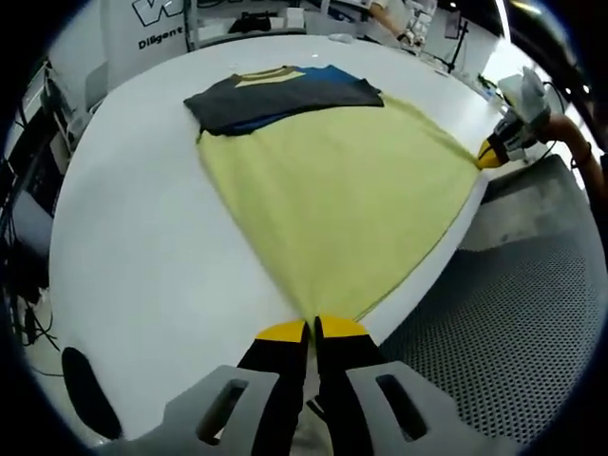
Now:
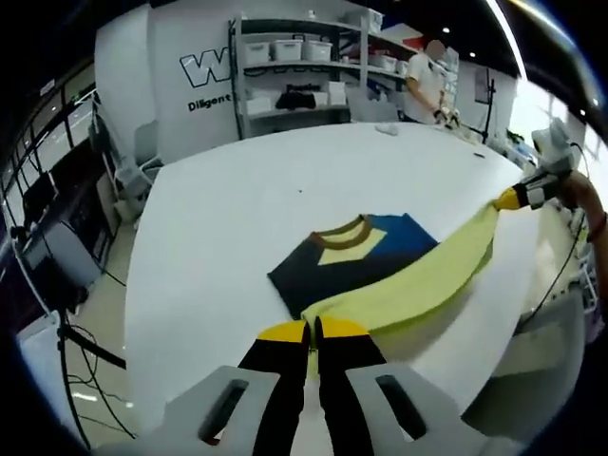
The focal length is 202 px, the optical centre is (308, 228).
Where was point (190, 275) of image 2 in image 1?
[210, 300]
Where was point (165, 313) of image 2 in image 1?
[169, 343]
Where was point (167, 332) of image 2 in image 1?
[169, 368]
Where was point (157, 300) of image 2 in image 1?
[160, 324]
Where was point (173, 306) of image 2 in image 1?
[181, 336]
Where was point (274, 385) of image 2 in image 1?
on the gripper
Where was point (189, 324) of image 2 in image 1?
[201, 364]
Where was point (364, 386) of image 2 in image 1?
on the gripper
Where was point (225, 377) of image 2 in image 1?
on the gripper
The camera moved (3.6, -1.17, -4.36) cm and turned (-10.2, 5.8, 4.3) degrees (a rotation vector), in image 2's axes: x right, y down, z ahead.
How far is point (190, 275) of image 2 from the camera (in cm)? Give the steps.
In image 1: (210, 300)
Lens distortion: too large to triangulate
Estimated depth ≈ 17.0 cm
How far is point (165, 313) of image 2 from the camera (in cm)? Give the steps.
In image 1: (169, 343)
Lens distortion: too large to triangulate
Estimated depth ≈ 14.7 cm
